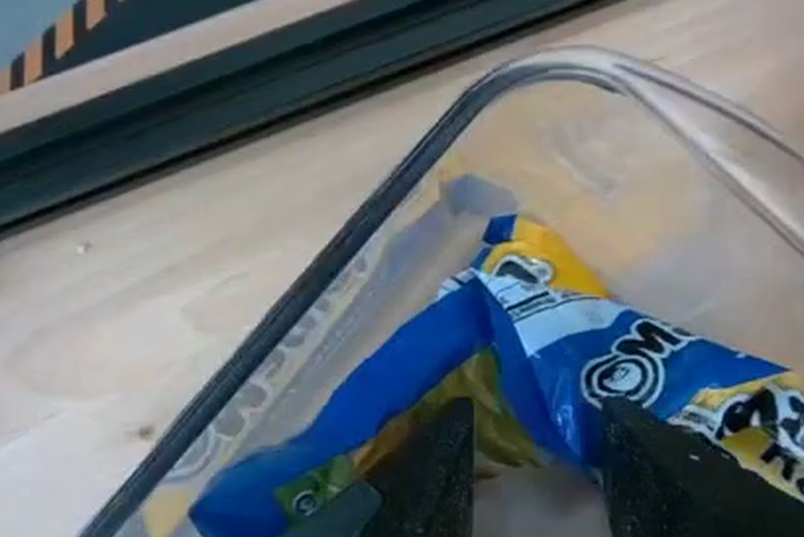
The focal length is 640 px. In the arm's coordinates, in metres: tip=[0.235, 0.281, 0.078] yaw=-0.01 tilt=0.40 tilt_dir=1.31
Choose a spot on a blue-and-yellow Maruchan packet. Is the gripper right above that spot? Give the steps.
Blue-and-yellow Maruchan packet: at (628, 370)
Where the gripper would land: (534, 420)
Gap right in the image ≈ 0.017 m
Gap up in the image ≈ 0.008 m
Image right, in the arm's axes = (cos(yaw), sin(yaw)) = (cos(-0.01), sin(-0.01)) = (1.000, -0.010)
Image up, in the arm's axes = (-sin(yaw), cos(yaw)) = (0.010, 1.000)
Move = gap right × image right + gap up × image up = 0.017 × (1.000, -0.010) + 0.008 × (0.010, 1.000) = (0.017, 0.008) m
Goal = tip + move = (0.235, 0.281) + (0.017, 0.008) = (0.252, 0.289) m
Length of the move = √(0.017² + 0.008²) = 0.019 m
Lined up (within 0.02 m)? 0.019 < 0.02, so yes
